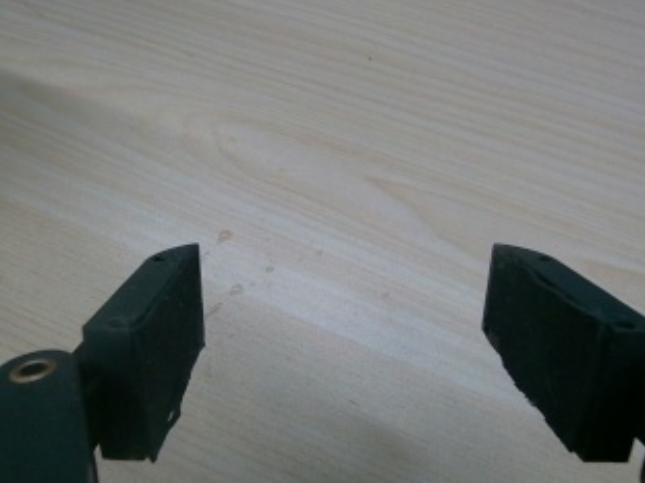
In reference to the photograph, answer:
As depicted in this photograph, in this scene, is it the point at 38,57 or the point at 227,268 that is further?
the point at 38,57

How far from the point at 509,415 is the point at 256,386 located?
2.93 inches

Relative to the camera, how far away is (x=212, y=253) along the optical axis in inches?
6.04

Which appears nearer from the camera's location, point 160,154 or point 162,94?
point 160,154

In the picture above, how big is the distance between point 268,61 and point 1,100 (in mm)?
121

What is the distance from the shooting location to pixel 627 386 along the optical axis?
0.069 m

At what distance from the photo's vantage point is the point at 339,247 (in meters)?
0.162

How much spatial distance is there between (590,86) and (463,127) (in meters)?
0.092

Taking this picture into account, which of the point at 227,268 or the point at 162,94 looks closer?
the point at 227,268

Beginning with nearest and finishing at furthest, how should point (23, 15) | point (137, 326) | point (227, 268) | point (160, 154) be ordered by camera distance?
point (137, 326) → point (227, 268) → point (160, 154) → point (23, 15)

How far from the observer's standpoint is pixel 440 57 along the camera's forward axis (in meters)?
0.247

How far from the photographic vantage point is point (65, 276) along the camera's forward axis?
0.141 meters

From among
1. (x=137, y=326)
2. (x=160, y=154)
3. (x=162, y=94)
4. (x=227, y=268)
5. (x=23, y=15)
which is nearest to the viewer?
(x=137, y=326)

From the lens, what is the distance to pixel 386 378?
5.34 inches

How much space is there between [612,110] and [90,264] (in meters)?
0.255

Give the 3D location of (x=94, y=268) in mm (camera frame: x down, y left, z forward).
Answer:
(9, 75, 144)

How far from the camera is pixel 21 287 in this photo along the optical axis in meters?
0.137

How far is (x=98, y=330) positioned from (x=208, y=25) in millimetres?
220

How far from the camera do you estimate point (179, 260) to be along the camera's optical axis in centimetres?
8.5

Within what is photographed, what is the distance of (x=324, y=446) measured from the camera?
12.2 centimetres

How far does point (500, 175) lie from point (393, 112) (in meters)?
0.056

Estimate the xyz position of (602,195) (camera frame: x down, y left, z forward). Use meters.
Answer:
(-0.020, -0.119, 0.197)

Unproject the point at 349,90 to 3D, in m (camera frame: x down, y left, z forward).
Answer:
(-0.073, -0.013, 0.219)
